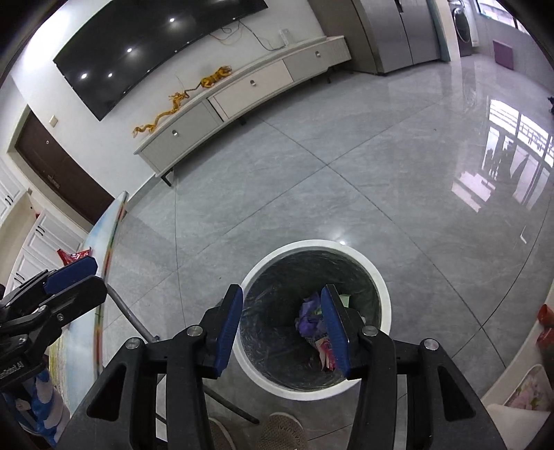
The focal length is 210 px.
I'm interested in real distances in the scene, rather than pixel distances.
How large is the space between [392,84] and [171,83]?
1594 millimetres

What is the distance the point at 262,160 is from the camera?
105.3 centimetres

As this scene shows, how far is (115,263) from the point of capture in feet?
4.29

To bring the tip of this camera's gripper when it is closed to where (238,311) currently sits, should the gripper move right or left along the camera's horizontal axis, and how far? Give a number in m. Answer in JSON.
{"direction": "left", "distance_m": 0.023}

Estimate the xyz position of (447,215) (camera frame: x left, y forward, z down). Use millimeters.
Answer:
(-499, 498, -61)

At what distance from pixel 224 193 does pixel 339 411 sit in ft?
3.30

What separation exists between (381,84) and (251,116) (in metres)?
1.02

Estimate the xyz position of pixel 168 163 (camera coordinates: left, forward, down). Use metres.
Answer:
(0.818, 1.338, -0.525)

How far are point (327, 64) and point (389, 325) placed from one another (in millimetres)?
1768

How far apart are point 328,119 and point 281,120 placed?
14.06 inches

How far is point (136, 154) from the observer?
117.3 cm

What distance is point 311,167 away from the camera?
861 mm

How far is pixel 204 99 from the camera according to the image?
1.15 m

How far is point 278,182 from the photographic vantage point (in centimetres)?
89.5

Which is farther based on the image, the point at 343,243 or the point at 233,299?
the point at 343,243

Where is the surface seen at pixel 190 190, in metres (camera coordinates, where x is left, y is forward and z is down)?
(0.565, 1.235, -0.281)

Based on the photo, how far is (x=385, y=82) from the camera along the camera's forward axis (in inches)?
42.59

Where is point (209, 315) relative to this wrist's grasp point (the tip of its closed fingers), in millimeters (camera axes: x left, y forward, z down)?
(34, -40, 0)

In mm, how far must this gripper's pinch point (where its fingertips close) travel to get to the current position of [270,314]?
291

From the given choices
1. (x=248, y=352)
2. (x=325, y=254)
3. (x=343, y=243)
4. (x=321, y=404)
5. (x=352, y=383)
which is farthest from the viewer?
(x=343, y=243)

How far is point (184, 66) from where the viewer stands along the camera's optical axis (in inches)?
43.39

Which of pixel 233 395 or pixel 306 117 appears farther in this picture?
pixel 306 117

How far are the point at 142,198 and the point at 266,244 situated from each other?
1594 mm

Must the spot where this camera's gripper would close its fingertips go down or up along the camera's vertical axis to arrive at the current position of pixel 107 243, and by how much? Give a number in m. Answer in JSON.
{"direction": "up", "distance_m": 0.024}

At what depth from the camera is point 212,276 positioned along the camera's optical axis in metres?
0.76

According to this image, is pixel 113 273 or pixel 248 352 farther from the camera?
pixel 113 273

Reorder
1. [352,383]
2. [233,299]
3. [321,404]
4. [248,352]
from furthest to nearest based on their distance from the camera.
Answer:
[321,404] > [248,352] > [352,383] > [233,299]
